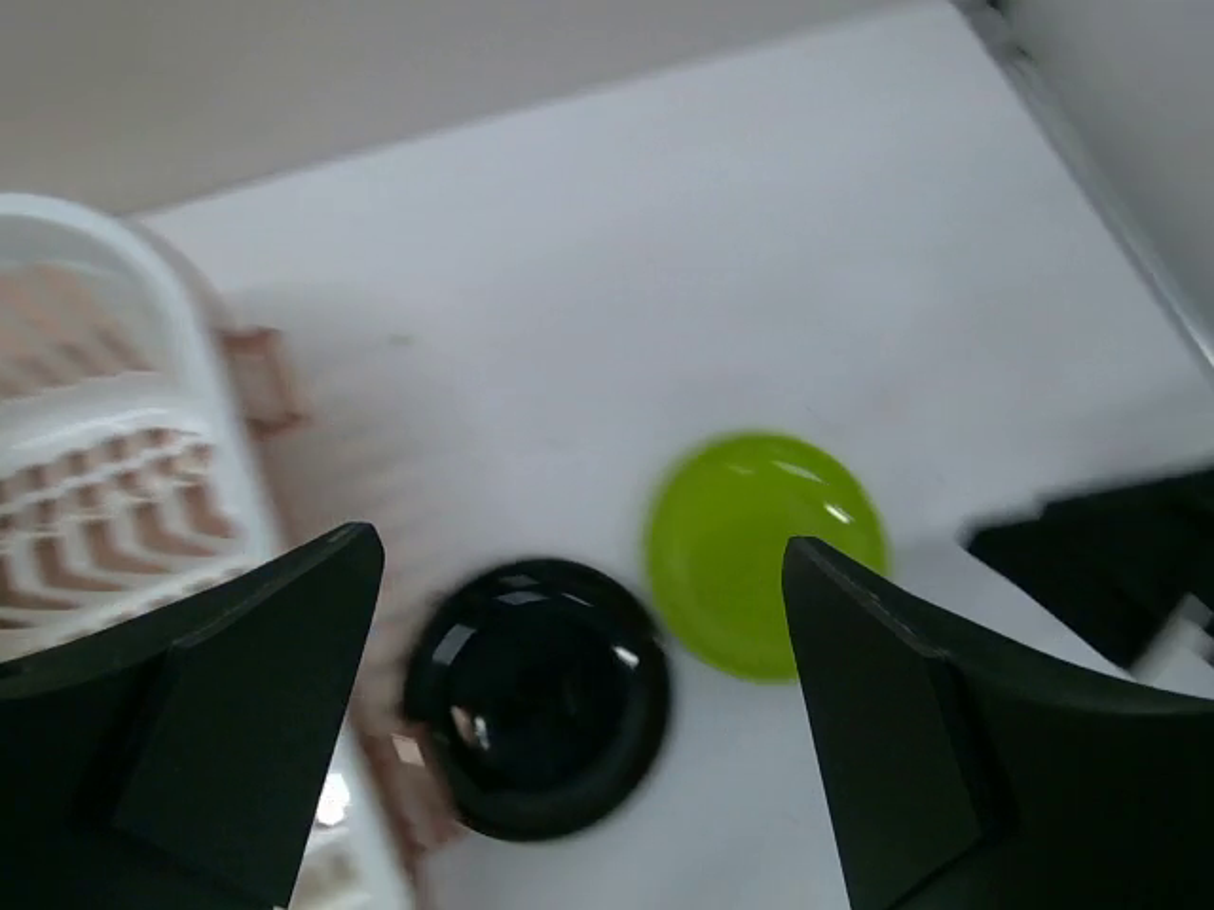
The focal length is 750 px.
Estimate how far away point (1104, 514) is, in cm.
26.8
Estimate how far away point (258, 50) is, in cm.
41.0
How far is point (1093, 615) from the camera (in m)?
0.273
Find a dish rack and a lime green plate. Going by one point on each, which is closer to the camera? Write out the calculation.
Dish rack: at (137, 507), depth ≈ 41.3 cm
Lime green plate: at (752, 491), depth ≈ 46.4 cm
Compare the depths: 41.3 < 46.4
Closer: dish rack
